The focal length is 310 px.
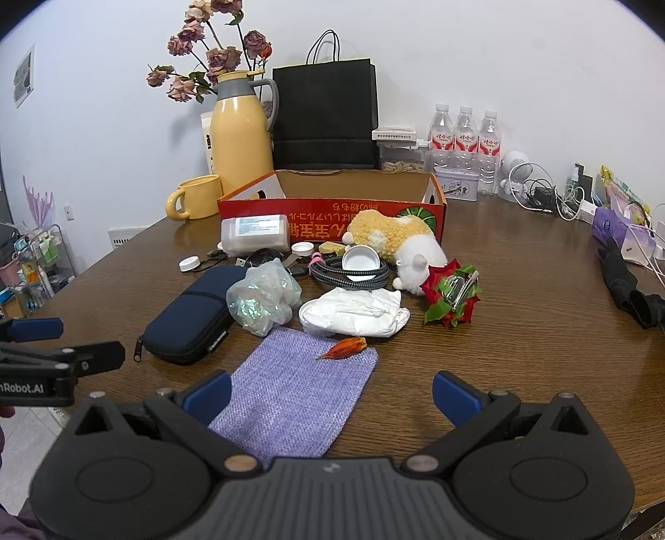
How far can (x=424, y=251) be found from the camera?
1.001 feet

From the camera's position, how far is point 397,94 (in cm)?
65.9

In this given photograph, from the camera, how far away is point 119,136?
2.899 feet

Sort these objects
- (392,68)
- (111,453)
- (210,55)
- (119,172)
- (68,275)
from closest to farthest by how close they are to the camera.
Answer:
(111,453), (210,55), (392,68), (119,172), (68,275)

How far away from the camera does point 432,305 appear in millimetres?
267

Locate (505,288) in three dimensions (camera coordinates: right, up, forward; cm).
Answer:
(20.6, 1.3, 32.9)

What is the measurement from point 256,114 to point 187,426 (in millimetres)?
675

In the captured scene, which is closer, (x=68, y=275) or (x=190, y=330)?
(x=190, y=330)

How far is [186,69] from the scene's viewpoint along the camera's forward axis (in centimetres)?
70.8

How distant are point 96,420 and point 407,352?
0.227m

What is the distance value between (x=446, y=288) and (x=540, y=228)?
417 mm

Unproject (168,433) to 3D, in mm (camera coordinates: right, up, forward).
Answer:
(-43, -35, 67)

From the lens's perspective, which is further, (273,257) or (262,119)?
(262,119)

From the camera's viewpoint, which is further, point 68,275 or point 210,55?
point 68,275

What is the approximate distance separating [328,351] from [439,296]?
0.112m

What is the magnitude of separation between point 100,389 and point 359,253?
0.994ft

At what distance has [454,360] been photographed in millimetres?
239

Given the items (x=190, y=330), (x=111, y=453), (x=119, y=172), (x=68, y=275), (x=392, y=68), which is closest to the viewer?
(x=111, y=453)

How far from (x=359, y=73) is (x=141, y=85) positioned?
0.826m

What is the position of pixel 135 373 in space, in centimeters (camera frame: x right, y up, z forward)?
(-18.0, -6.8, 23.4)

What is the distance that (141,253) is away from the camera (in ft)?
1.541

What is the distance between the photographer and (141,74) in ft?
2.386

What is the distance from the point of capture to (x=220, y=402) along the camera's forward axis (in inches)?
4.61
